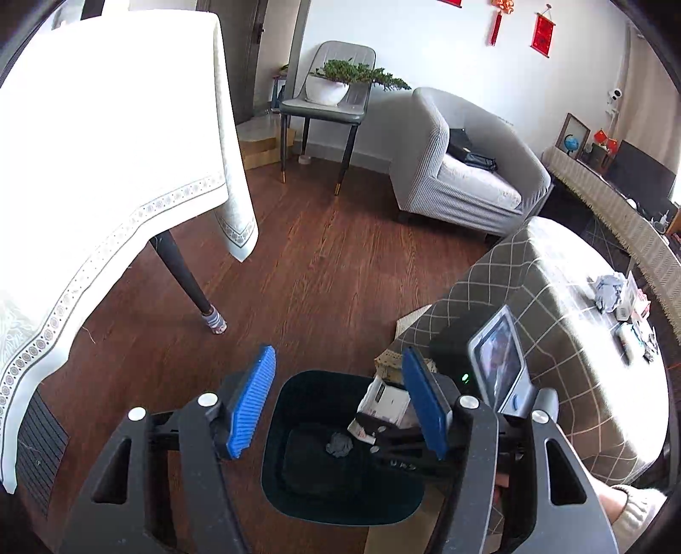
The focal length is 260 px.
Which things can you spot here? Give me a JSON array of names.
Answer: ["armchair", "chair", "potted plant", "table with white cloth", "table with checked cloth", "dark bin", "crumpled paper", "red hanging decorations", "gripper jaws with blue pads"]
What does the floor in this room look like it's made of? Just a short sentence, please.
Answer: The floor looks like it is made of reddish-brown wood or a wood-look laminate.
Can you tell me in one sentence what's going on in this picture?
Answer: A gripper with blue-padded jaws is held over a dark bin in a living room with cloth-covered tables, a grey armchair and a plant on a chair.
Can you tell me whether the crumpled grey paper ball seen at (339,443) or the grey armchair seen at (460,170) is closer to the camera?
Answer: The crumpled grey paper ball
Quick sanity check: the potted plant seen at (331,85) more than 1.7 m out from the camera?
Answer: No
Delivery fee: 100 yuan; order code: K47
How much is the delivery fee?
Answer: 100 yuan
